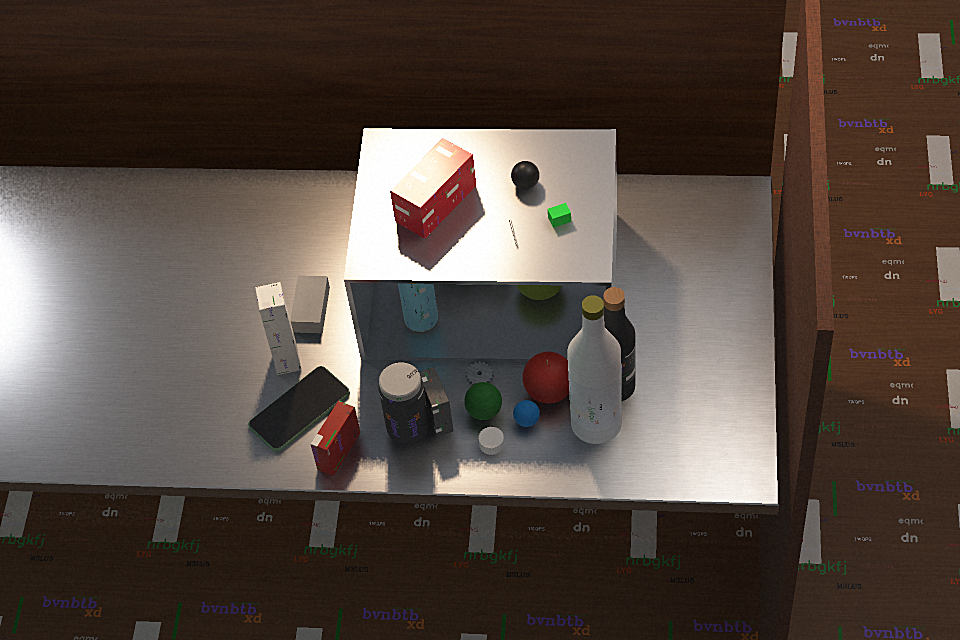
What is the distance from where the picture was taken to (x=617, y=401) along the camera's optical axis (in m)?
2.706

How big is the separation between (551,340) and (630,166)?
0.528 metres

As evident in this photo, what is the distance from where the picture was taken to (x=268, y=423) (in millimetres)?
2821

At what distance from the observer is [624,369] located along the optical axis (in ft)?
9.003

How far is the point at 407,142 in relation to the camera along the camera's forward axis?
9.400 feet

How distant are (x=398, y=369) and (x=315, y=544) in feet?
3.236

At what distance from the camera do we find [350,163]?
3.330 metres

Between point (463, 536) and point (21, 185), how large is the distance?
1082 millimetres

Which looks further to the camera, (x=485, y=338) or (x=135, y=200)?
(x=135, y=200)

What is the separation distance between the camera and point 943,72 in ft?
13.799

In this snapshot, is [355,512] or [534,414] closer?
[534,414]

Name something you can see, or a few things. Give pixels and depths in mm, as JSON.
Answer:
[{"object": "ball", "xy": [483, 401], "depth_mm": 2766}]

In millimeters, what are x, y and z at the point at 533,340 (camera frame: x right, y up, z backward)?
(82, -32, -2877)

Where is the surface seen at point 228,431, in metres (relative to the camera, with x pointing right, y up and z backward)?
(-0.381, -0.169, -2.827)

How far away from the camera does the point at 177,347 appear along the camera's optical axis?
2.925 metres

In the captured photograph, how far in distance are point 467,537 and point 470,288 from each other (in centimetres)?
80.4

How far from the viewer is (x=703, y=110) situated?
123.94 inches

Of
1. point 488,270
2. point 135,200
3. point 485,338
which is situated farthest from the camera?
point 135,200
